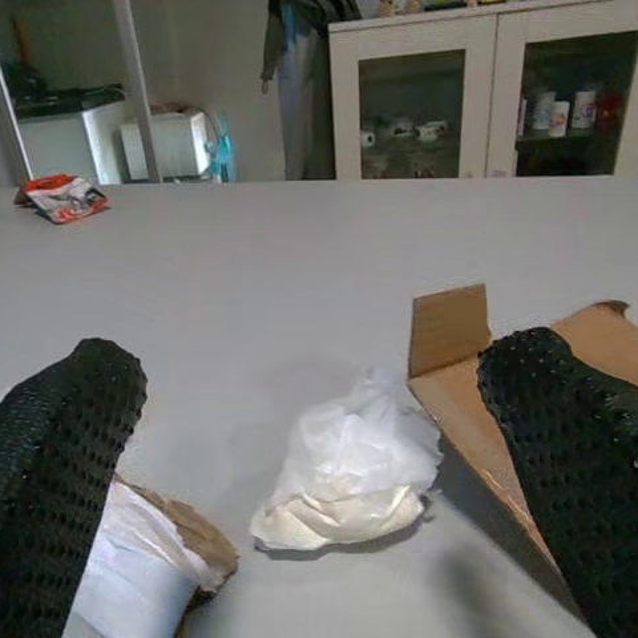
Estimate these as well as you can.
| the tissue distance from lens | 16.9 cm. |
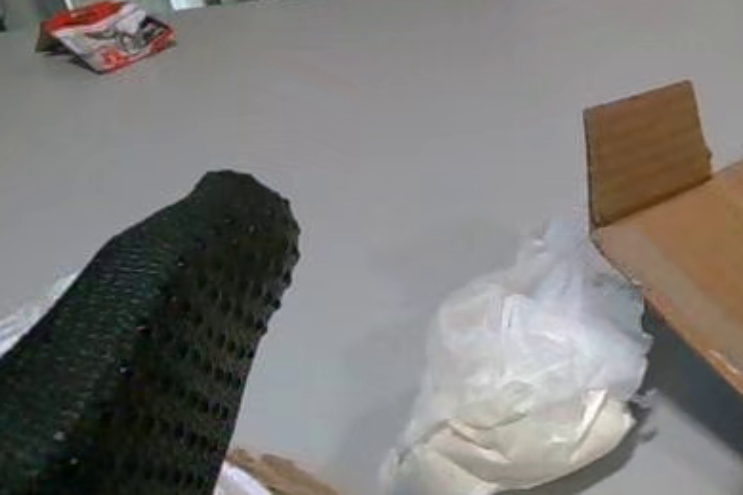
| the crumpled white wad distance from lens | 16.0 cm. |
